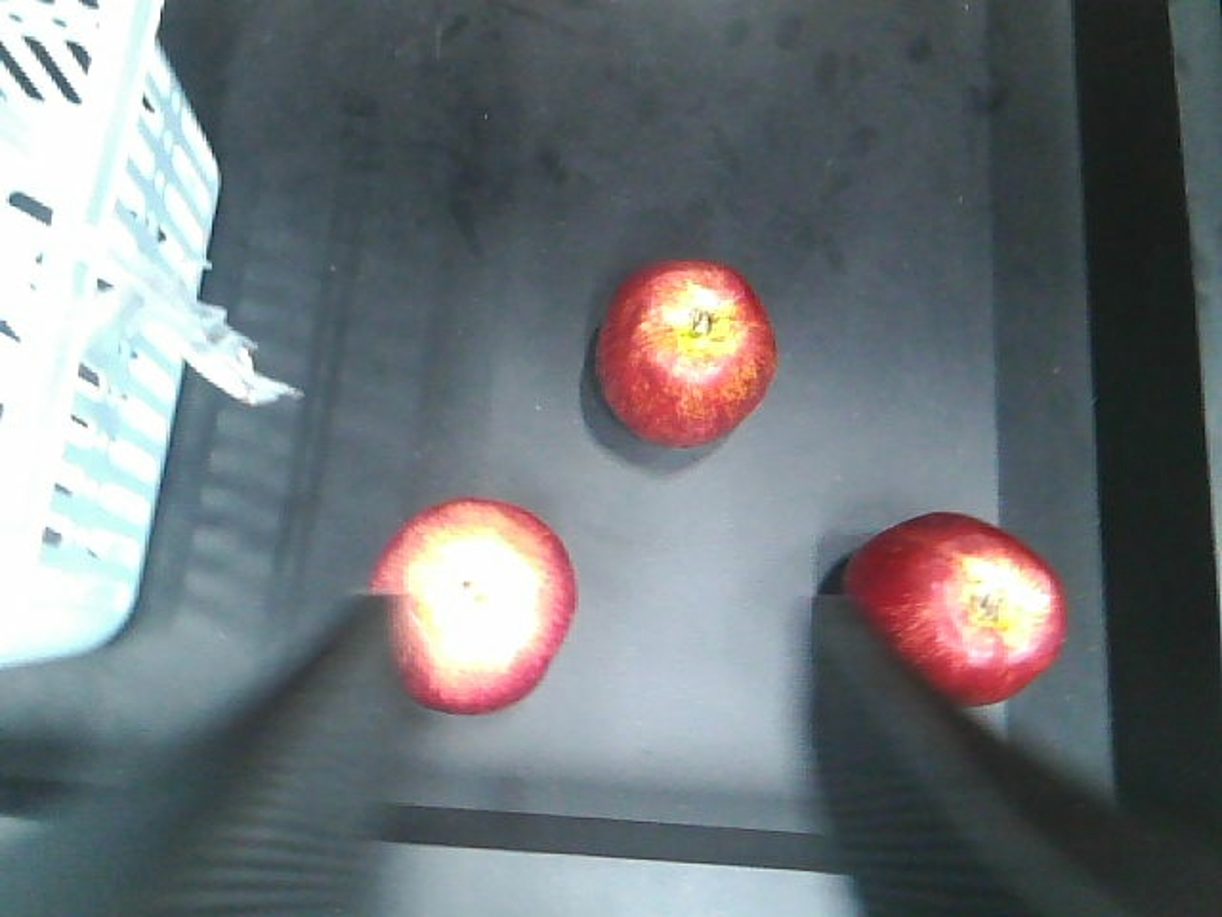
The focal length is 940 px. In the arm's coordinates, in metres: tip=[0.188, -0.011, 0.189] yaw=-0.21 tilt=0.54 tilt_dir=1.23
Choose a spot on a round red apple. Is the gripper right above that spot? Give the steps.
Round red apple: pixel (482, 572)
Where the gripper would land: (542, 606)
Offset right in the picture ≈ -0.023 m
Offset up in the picture ≈ 0.013 m
Picture right, in the arm's axes = (cos(yaw), sin(yaw)) = (cos(-0.21), sin(-0.21)) = (0.978, -0.208)
Picture up, in the arm's axes = (-sin(yaw), cos(yaw)) = (0.208, 0.978)
Move = offset right * picture right + offset up * picture up = -0.023 * (0.978, -0.208) + 0.013 * (0.208, 0.978) = (-0.020, 0.017) m
Goal = tip + move = (0.188, -0.011) + (-0.020, 0.017) = (0.168, 0.006) m
Distance to move = sqrt((-0.020)^2 + 0.017^2) = 0.026 m
Lined up (within 0.02 m)? 0.026 >= 0.02, so no
